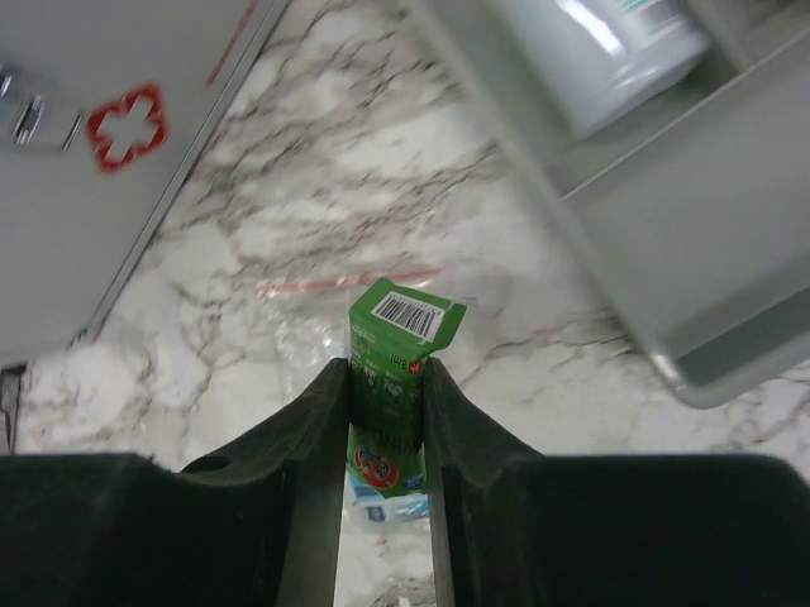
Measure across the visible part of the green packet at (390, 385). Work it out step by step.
Real span ≈ 5.8 cm
Opposite edges: (368, 484), (412, 289)
Span in the image = sqrt((412 - 368)^2 + (484 - 289)^2) = 200 px
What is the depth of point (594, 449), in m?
0.213
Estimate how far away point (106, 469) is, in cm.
3.5
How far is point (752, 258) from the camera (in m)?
0.188
